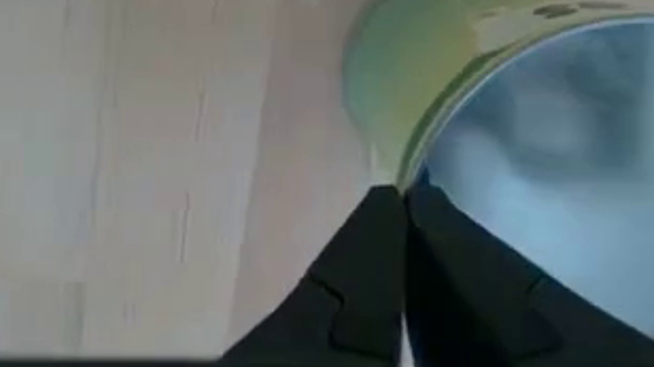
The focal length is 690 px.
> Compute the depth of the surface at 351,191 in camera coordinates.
21.1 cm
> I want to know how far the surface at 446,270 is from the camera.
8.0 cm
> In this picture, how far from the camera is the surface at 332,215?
21.3 cm
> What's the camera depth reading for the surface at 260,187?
21.0 cm
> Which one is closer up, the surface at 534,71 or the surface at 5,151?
the surface at 534,71
